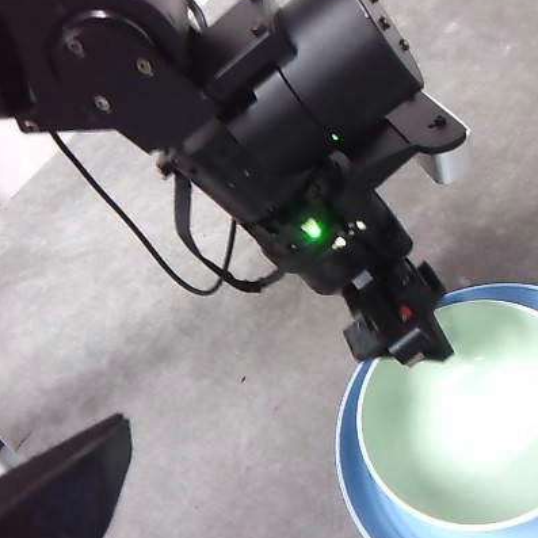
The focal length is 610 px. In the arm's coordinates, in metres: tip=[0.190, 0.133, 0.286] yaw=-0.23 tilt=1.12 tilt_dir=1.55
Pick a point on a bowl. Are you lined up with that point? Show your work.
Bowl: pixel (480, 424)
Where the gripper would land if lowered vertically: below the image
Offset right in the image ≈ -0.018 m
Offset up in the image ≈ 0.127 m
Image right, in the arm's axes = (cos(yaw), sin(yaw)) = (cos(-0.23), sin(-0.23)) = (0.974, -0.228)
Image up, in the arm's axes = (-sin(yaw), cos(yaw)) = (0.228, 0.974)
Move = offset right × image right + offset up × image up = -0.018 × (0.974, -0.228) + 0.127 × (0.228, 0.974) = (0.011, 0.128) m
Target = tip + move = (0.190, 0.133) + (0.011, 0.128) = (0.201, 0.261) m
Length of the move = √(0.011² + 0.128²) = 0.128 m
Lined up (within 0.02 m)? 0.128 ≥ 0.02, so no
